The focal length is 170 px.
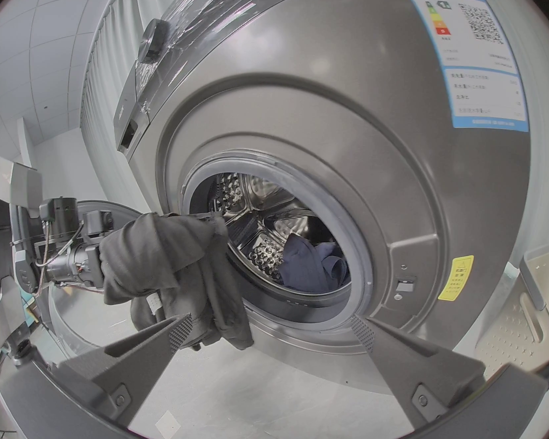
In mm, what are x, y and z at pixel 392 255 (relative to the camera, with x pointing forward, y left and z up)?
(139, -109, -32)

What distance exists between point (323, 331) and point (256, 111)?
1.065 feet

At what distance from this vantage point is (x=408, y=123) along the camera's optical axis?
0.084 m

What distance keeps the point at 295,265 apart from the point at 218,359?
53.4cm

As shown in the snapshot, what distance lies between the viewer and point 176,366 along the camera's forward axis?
1.717 feet

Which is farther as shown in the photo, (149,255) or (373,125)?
(149,255)

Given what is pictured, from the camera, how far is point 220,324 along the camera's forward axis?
19.7 centimetres

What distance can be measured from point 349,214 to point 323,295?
9.54 inches

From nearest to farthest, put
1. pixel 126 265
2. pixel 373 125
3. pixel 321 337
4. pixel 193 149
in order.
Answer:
pixel 373 125
pixel 126 265
pixel 193 149
pixel 321 337

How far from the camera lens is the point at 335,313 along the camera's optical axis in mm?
253

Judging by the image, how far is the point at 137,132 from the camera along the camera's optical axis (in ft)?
0.767

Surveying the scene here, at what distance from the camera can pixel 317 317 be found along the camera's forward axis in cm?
28.2

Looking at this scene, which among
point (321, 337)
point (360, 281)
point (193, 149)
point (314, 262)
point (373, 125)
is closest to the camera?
point (373, 125)

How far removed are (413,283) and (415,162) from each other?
0.114 m

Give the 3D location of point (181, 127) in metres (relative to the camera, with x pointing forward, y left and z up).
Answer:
(0.190, 0.118, 0.120)

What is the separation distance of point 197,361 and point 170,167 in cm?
74.7

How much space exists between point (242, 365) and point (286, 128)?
2.360ft

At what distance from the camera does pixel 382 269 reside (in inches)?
5.86

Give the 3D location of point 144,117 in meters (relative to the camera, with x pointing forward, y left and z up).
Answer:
(0.201, 0.195, 0.159)

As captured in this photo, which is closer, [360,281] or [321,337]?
[360,281]

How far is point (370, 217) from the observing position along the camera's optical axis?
0.447ft

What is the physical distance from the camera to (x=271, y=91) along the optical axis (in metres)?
0.120
